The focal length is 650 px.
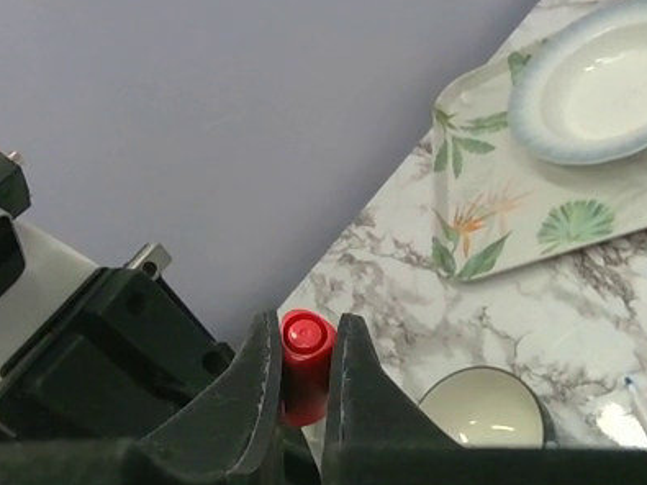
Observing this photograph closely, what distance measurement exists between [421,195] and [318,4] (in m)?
0.24

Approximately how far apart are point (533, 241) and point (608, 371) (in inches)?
5.93

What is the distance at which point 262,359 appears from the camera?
0.11m

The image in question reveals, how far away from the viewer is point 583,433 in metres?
0.48

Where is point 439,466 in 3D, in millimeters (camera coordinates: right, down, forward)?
(6, 12, 33)

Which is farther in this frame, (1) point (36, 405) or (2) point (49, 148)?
(2) point (49, 148)

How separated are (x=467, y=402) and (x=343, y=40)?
437 millimetres

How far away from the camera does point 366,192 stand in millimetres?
833

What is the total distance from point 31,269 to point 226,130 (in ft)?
1.70

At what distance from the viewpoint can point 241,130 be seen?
2.373ft

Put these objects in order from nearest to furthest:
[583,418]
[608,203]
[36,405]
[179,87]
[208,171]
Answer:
[36,405]
[583,418]
[608,203]
[179,87]
[208,171]

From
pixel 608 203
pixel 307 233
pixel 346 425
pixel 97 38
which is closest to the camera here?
pixel 346 425

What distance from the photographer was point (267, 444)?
78mm

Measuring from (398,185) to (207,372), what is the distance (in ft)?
1.95

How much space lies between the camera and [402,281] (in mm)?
693

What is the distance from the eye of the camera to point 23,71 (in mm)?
602

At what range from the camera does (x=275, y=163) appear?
29.84 inches

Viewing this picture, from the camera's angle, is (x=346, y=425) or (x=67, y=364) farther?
(x=67, y=364)

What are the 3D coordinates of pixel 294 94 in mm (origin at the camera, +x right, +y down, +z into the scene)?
(-33, -169, 736)

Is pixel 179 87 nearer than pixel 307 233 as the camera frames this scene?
Yes

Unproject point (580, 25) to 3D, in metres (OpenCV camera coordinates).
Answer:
(0.272, -0.230, 0.669)

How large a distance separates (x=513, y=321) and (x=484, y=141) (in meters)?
0.24

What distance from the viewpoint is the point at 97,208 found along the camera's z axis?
26.84 inches
